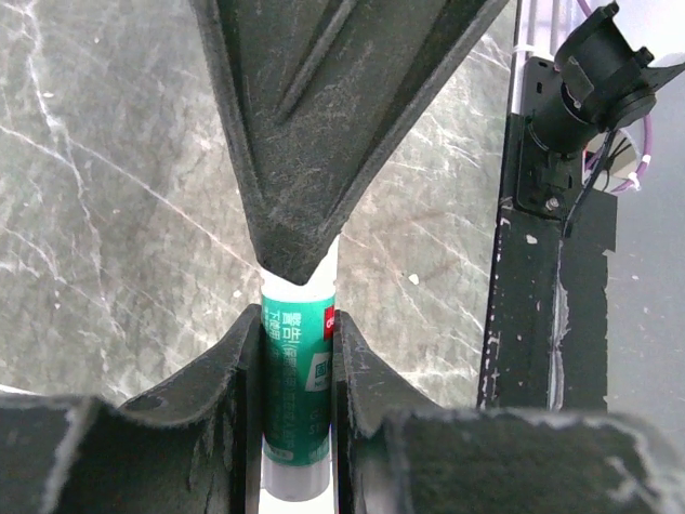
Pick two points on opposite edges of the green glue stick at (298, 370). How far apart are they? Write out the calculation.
True size ≈ 1.4 cm
Edges: (262, 369), (331, 371)
Size in the image = √((331 − 262)² + (371 − 369)²) = 69 px
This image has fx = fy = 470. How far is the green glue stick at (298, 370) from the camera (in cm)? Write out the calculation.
Distance from the camera = focal length × true size / size in the image = 470 × 1.4 / 69 = 9.5 cm
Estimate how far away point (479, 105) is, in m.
0.511
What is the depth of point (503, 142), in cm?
49.9
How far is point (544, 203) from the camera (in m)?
0.471
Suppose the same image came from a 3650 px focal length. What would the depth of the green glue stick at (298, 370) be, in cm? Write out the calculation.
Distance from the camera = focal length × true size / size in the image = 3650 × 1.4 / 69 = 74.1 cm
